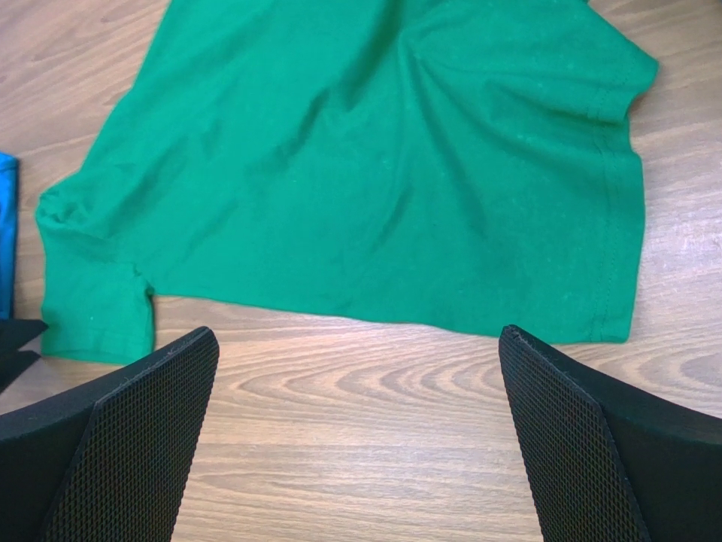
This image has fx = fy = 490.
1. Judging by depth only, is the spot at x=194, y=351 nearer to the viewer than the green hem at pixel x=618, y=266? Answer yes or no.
Yes.
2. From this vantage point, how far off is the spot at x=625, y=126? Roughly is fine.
278 mm.
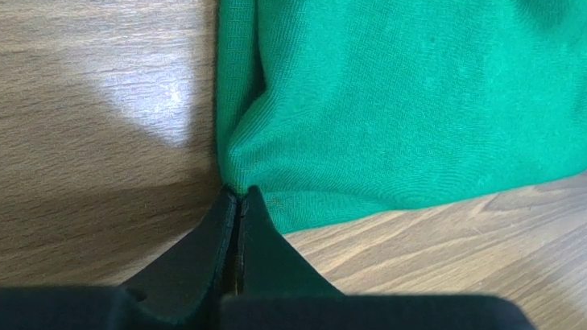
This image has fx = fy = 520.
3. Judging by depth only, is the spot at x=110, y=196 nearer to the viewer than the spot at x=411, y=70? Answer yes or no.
Yes.
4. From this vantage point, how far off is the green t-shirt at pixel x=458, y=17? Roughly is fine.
180 mm.
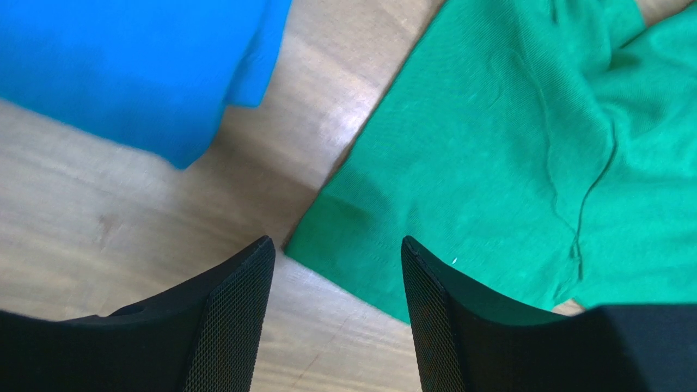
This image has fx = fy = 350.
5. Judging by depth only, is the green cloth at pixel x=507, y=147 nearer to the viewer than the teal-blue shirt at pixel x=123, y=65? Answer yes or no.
No.
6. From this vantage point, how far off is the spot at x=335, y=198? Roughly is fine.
158 mm.
